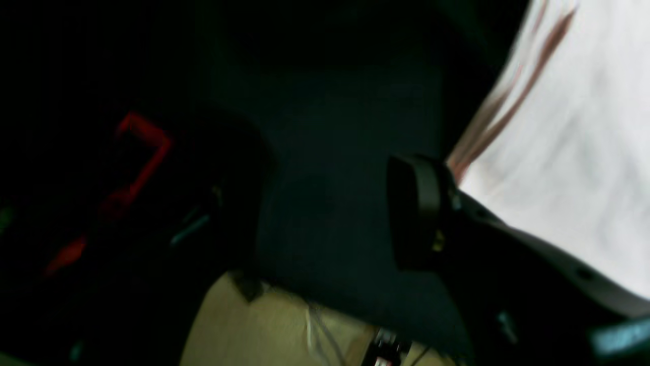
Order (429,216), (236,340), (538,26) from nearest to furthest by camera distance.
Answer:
(429,216), (538,26), (236,340)

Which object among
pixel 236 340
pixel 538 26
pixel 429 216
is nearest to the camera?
pixel 429 216

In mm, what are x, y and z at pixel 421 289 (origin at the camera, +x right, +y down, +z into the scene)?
(58, 66, 177)

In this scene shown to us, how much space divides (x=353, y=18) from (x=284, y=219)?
0.432ft

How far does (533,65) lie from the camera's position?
0.552ft

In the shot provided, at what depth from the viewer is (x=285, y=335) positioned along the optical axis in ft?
3.088

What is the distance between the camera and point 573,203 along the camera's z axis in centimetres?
17.6

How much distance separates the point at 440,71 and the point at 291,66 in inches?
3.65

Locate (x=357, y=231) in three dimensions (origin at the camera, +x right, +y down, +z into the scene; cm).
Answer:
(1.7, 2.9, 17.4)

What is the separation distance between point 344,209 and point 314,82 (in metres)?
0.081

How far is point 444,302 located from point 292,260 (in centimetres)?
10.2

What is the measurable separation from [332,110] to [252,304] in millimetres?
926

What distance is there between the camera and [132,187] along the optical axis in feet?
0.527

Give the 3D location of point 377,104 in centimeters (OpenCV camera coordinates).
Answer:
(2.9, -5.1, 17.2)

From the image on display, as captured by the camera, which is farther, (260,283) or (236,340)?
(236,340)

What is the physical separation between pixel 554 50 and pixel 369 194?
0.145 metres

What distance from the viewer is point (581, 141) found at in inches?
6.85

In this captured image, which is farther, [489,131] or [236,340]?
[236,340]

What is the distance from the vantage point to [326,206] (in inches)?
6.82

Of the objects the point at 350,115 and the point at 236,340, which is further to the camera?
the point at 236,340

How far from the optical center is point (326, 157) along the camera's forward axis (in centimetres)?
17.2

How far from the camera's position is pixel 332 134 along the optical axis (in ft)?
0.565

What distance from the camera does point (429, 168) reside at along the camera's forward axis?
0.086 metres
